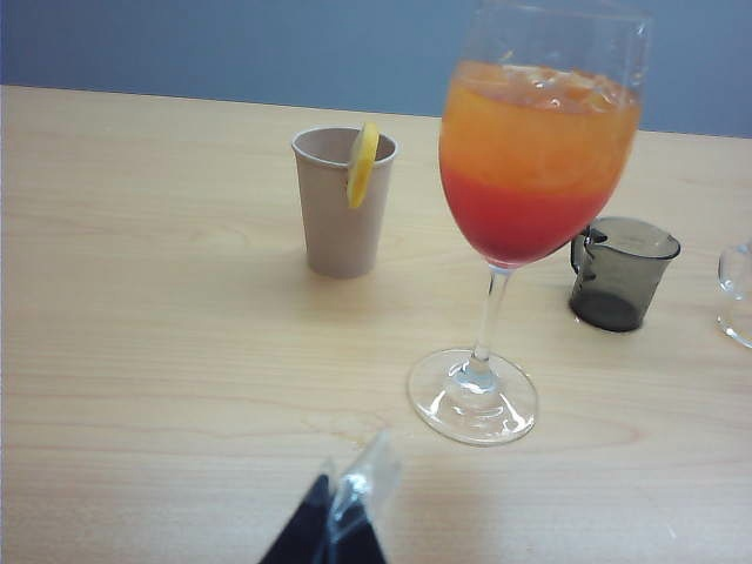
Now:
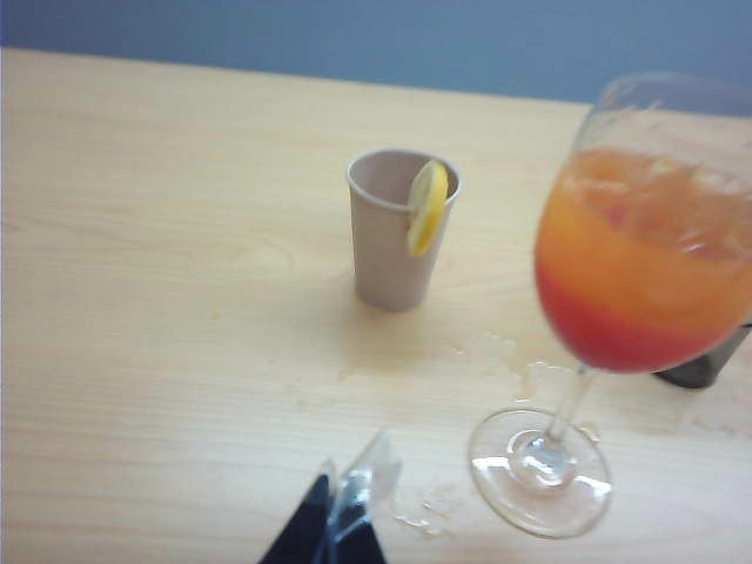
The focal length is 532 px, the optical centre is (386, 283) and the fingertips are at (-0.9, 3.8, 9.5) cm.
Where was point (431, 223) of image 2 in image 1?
[364, 169]
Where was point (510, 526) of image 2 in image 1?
[447, 440]
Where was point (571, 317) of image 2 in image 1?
[473, 205]
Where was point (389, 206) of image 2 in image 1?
[329, 163]
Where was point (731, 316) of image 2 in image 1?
[612, 172]
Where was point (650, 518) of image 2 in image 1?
[575, 429]
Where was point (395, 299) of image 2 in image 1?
[343, 261]
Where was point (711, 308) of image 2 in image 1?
[591, 166]
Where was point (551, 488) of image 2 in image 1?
[483, 405]
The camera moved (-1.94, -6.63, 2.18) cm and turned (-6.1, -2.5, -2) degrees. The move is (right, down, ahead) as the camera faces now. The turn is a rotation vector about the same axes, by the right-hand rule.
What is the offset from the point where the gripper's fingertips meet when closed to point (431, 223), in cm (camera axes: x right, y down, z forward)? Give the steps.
In image 1: (364, 169)
Lens distortion: small
With the camera's turn undone = (364, 169) rotated by (6.1, 2.5, 2) degrees = (392, 108)
Disparity in y = 108 - 223 = -115 px
Pixels from centre = 108 - 283 = -175 px
Depth = (focal length · move down - pixels from centre · move ahead) / disparity = (532 · (-6.63) - (-175) · 2.18) / (-115) = (-3527.16 - (-381.5)) / (-115) = -3145.66 / (-115) = 27.4 cm
Right of the camera = (x - centre x) · depth / focal length = (431 - 386) · 27.4 / 532 = 2.3 cm
Down from the camera = (y - centre y) · depth / focal length = (223 - 283) · 27.4 / 532 = -3.1 cm
From the fingertips = (right, down, depth) - fingertips = (2.3, -3.1, 27.4) - (-0.9, 3.8, 9.5) = (3.2, -6.9, 17.9) cm
Is that point where the fingertips would close? no
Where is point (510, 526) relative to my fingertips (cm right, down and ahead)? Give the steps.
In image 1: (447, 440)
Lens distortion: small
With the camera's turn undone = (447, 440) rotated by (6.1, 2.5, 2) degrees = (464, 383)
Disparity in y = 383 - 526 = -143 px
Pixels from centre = 383 - 283 = 100 px
Depth = (focal length · move down - pixels from centre · move ahead) / disparity = (532 · (-6.63) - 100 · 2.18) / (-143) = (-3527.16 - 218) / (-143) = -3745.16 / (-143) = 26.2 cm
Right of the camera = (x - centre x) · depth / focal length = (510 - 386) · 26.2 / 532 = 6.1 cm
Down from the camera = (y - centre y) · depth / focal length = (526 - 283) · 26.2 / 532 = 12.0 cm
From the fingertips = (right, down, depth) - fingertips = (6.1, 12.0, 26.2) - (-0.9, 3.8, 9.5) = (7.0, 8.2, 16.7) cm
Is that point where the fingertips would close? no
